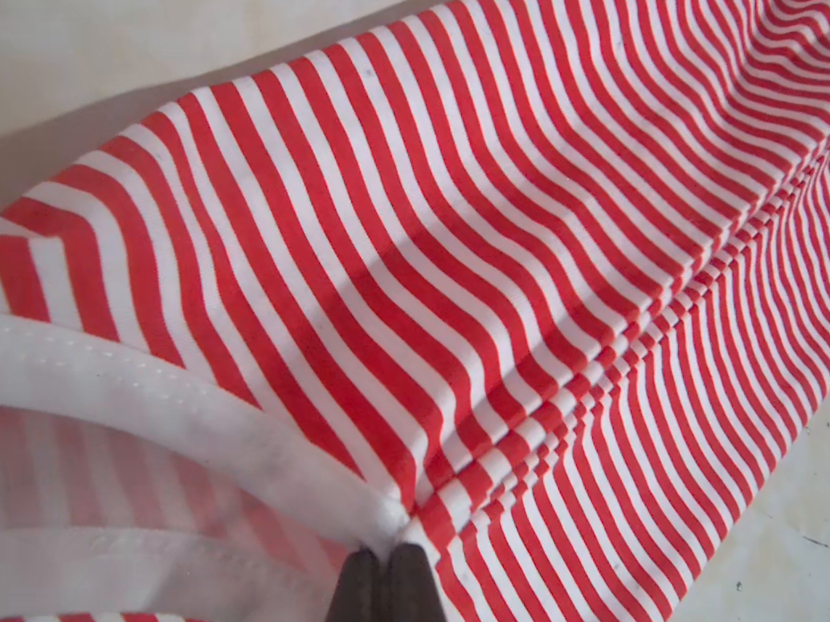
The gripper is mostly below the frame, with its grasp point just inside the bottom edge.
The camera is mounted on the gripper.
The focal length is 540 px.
Lateral shift needed to align the end effector with the striped cloth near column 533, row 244 (mm)? A rough figure will do.
45 millimetres right
how far ahead of the gripper tips is the striped cloth along its axis
In mm, please. A rough figure will do.
78 millimetres
In the tool frame, what's the up-or-down component of the offset to the striped cloth from the tool axis (mm)? A rough figure will do.
30 millimetres up
